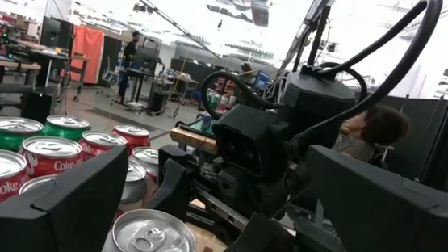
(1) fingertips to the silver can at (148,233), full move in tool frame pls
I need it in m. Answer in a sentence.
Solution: It's 0.041 m left, 0.076 m down and 0.036 m forward in the gripper's frame.
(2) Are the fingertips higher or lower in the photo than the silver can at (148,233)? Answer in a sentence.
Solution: The fingertips are higher in the photo.
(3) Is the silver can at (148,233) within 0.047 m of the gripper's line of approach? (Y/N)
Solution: N
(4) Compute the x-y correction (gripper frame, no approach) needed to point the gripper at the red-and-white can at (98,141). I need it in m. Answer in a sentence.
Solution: Move 0.125 m left and 0.081 m down.
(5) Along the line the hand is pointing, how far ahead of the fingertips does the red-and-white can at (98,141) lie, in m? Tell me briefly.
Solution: The red-and-white can at (98,141): 0.180 m.
